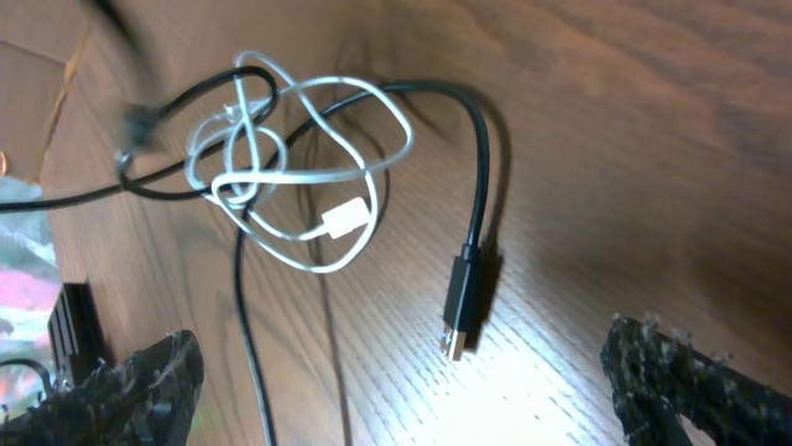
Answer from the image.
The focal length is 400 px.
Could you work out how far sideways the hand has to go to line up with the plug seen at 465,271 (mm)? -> 29 mm right or so.
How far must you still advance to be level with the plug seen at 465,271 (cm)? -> Still 6.4 cm.
